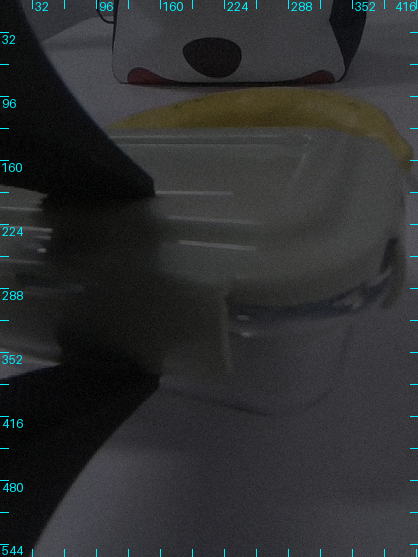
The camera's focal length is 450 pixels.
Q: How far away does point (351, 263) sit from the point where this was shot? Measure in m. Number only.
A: 0.097
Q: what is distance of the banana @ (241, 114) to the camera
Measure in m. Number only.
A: 0.280
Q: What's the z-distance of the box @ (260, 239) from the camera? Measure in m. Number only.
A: 0.097
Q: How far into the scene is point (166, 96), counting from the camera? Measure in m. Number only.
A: 0.435
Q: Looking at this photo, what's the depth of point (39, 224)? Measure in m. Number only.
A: 0.113
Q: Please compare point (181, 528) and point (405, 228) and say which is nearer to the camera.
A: point (181, 528)
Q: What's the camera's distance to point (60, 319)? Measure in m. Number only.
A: 0.108
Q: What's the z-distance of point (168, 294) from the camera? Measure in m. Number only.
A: 0.094
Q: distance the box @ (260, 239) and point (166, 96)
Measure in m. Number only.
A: 0.379
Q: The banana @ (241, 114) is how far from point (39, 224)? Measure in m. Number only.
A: 0.198
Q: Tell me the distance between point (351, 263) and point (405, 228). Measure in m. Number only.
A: 0.158
